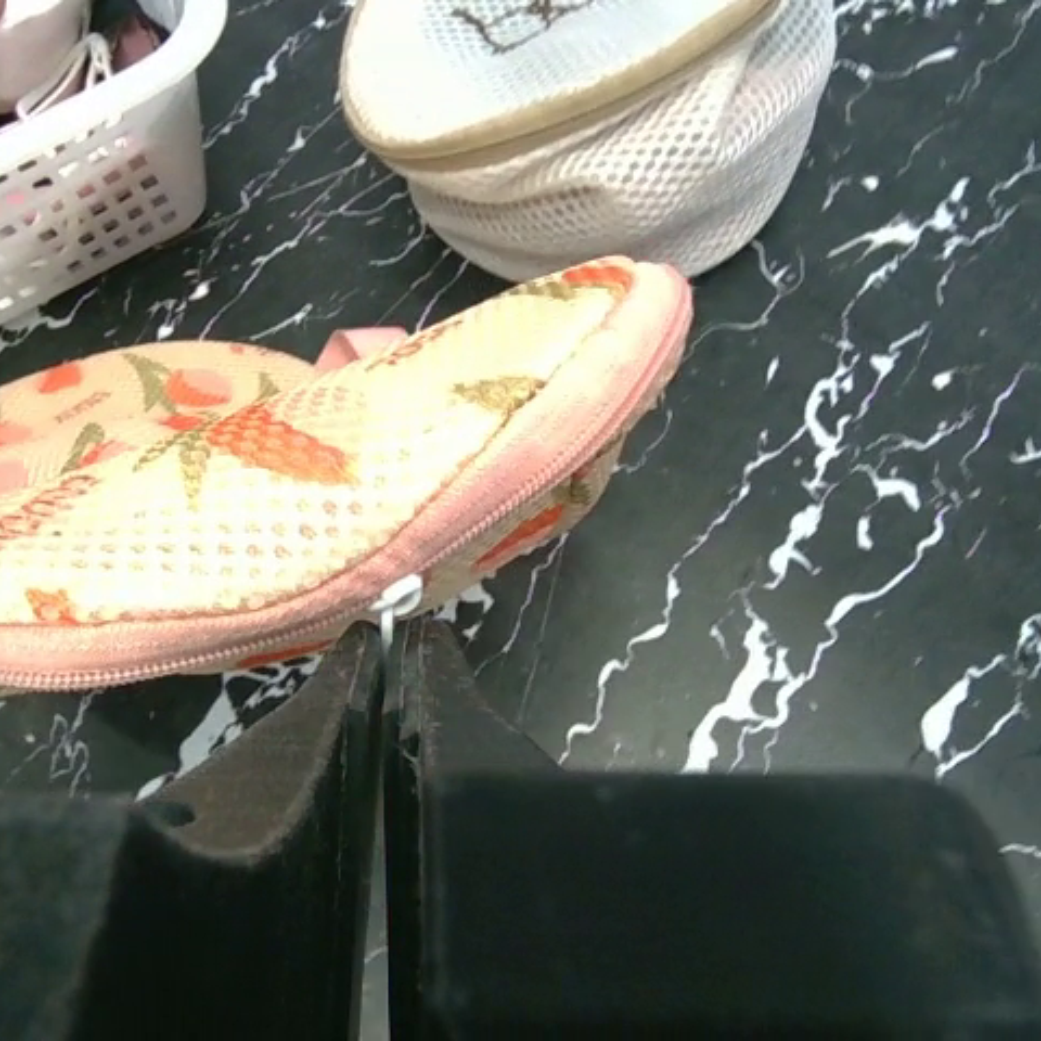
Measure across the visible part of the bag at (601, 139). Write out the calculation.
True size ~ 15.1 cm
Edge pixels: (361, 139), (805, 139)
Apparent size = 805 - 361 = 444 px
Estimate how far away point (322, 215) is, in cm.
39.2
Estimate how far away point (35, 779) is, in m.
0.321
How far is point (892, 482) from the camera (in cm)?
32.4
